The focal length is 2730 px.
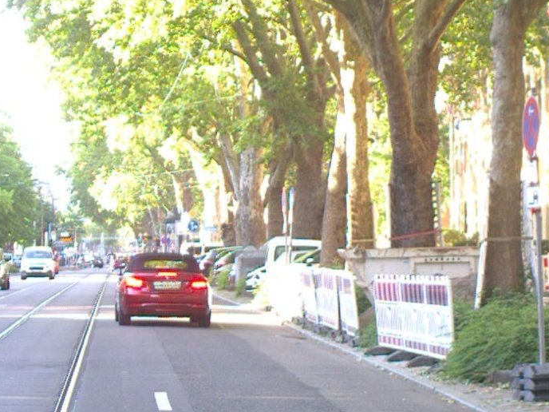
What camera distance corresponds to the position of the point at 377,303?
42574mm

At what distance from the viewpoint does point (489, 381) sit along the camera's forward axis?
29.8 metres

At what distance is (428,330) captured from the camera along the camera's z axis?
3681 cm

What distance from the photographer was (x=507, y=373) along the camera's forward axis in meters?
29.5

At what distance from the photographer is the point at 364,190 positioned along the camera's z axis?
245 feet
